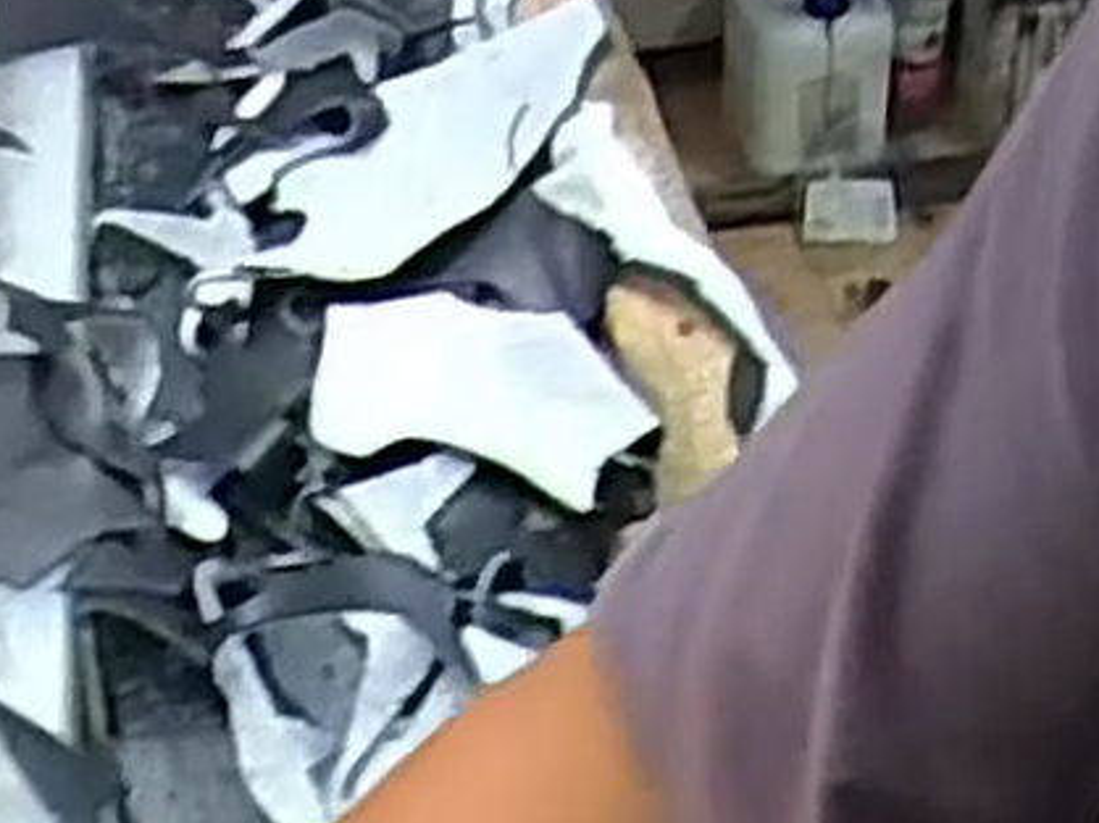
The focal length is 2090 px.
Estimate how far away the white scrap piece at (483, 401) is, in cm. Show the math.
Endpoints: (322, 342), (659, 423)
Actual size ≈ 11.8 cm
Size in the image = √((659 - 322)² + (423 - 342)²) = 347 px
Depth = focal length · actual size / size in the image = 2090 · 11.8 / 347 = 71.1 cm
